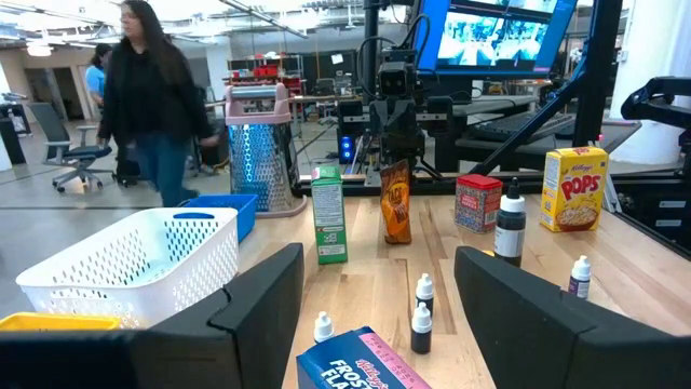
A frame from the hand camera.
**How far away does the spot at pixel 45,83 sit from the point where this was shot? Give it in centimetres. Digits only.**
383.5

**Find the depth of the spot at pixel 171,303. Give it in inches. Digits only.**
13.1

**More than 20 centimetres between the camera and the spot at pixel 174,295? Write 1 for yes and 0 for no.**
1

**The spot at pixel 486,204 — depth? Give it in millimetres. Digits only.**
537

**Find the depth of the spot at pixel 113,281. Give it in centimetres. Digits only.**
41.9

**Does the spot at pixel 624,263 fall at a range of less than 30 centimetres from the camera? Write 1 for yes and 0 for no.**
0

